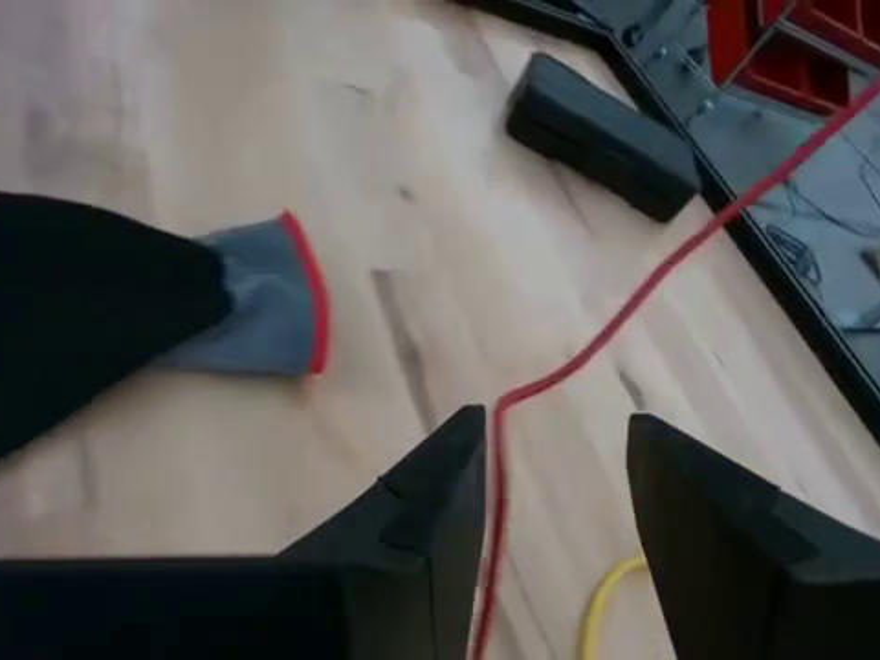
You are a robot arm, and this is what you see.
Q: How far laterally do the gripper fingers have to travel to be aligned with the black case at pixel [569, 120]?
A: Right: 3.5 centimeters.
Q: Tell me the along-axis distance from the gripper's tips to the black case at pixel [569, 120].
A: Roughly 35.9 centimeters.
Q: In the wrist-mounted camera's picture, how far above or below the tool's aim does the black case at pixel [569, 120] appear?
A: Up: 4.9 centimeters.
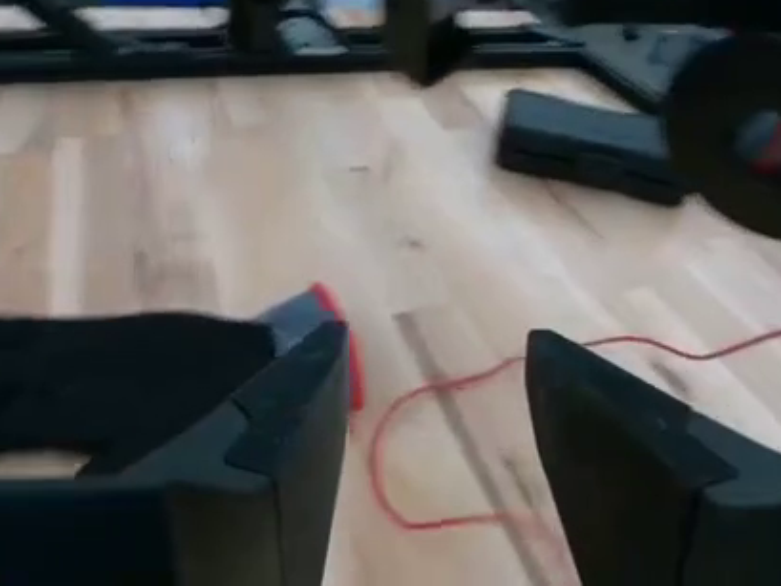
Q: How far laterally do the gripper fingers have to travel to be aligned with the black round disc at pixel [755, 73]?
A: Right: 8.9 centimeters.
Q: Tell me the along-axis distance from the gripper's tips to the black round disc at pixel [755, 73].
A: Roughly 7.5 centimeters.
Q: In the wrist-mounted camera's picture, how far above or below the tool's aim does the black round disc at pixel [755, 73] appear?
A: Up: 4.1 centimeters.
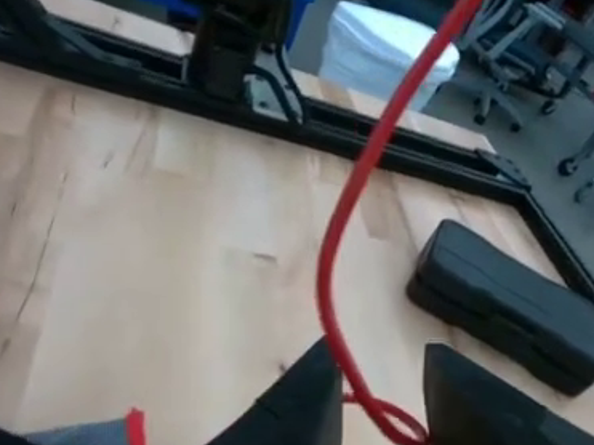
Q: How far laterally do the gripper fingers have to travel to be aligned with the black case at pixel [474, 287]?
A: Right: 8.9 centimeters.
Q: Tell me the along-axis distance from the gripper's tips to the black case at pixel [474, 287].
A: Roughly 25.4 centimeters.
